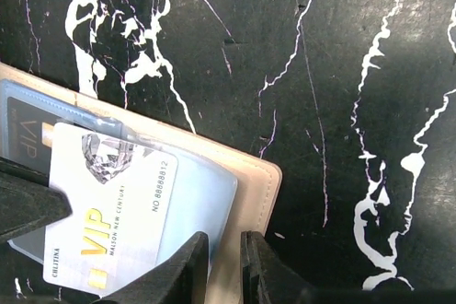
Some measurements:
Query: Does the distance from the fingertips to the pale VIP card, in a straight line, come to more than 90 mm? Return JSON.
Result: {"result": false}
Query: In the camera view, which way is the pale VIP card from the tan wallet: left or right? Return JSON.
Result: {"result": "left"}
